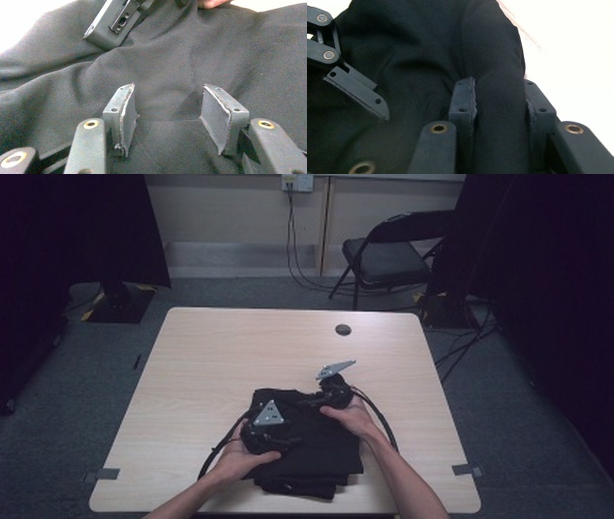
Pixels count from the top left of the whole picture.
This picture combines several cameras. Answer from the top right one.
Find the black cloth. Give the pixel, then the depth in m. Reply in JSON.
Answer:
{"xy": [430, 25], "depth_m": 0.141}

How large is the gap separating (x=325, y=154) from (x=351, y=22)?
0.09 metres

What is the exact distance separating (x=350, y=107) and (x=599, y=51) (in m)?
0.15

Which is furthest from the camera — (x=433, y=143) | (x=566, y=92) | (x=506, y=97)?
(x=566, y=92)

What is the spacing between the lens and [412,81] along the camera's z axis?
0.12m

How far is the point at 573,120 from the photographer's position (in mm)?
110

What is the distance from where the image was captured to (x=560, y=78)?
0.12 m

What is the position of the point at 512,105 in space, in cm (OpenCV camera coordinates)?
(2.1, 0.8, 8.3)

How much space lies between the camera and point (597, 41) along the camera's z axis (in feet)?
0.42

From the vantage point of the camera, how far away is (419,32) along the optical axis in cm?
13.2

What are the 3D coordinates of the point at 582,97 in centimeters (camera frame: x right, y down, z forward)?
(6.9, 0.6, 11.5)

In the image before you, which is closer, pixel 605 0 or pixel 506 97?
pixel 506 97

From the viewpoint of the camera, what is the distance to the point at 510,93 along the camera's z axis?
0.284 ft

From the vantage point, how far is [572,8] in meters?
0.15

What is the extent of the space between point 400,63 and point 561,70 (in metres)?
0.10

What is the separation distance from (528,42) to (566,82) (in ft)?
0.13

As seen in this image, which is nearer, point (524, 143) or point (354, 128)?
point (524, 143)

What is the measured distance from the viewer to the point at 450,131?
67mm
